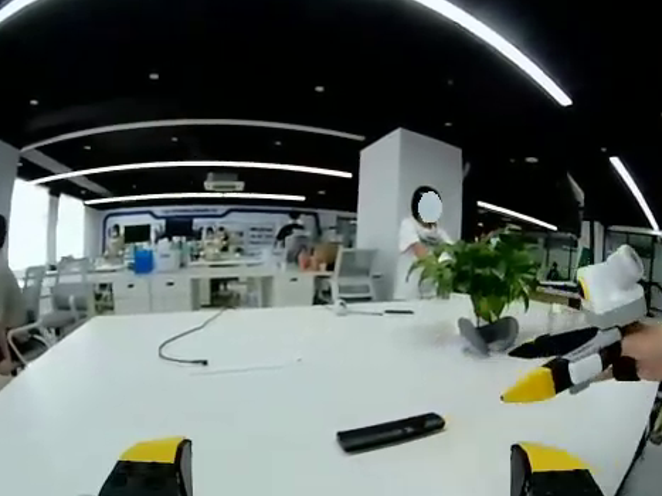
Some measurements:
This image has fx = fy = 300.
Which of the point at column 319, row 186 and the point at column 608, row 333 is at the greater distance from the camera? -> point at column 319, row 186
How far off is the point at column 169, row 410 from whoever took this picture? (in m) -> 0.358
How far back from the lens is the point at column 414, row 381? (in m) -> 0.498
